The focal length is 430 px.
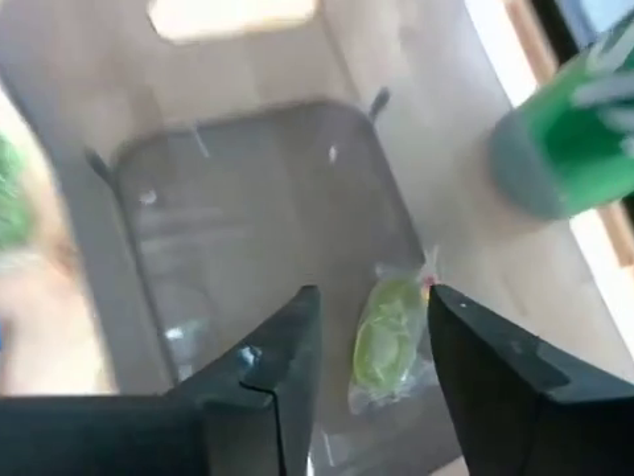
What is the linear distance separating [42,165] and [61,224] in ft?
0.08

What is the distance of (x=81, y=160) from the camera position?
0.18 meters

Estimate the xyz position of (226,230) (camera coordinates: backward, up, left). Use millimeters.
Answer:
(-184, 3, 38)

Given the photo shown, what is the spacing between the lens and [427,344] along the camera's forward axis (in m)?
0.18

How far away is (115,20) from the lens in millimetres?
199

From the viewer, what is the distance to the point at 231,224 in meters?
0.18

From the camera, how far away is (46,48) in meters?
0.19

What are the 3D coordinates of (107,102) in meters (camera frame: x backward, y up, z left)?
(-0.189, 0.058, 0.089)

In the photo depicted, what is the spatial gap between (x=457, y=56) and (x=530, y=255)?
11.8cm

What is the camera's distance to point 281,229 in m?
0.19

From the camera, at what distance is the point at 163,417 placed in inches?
1.37

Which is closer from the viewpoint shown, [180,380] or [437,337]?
[437,337]

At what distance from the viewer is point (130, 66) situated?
195mm

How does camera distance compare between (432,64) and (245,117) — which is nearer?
(245,117)

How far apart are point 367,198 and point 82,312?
0.13 meters

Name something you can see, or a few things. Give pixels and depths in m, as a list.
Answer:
- green candy (386, 340): 0.172 m

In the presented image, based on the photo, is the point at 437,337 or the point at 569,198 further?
the point at 569,198

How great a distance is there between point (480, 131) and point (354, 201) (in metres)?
0.09
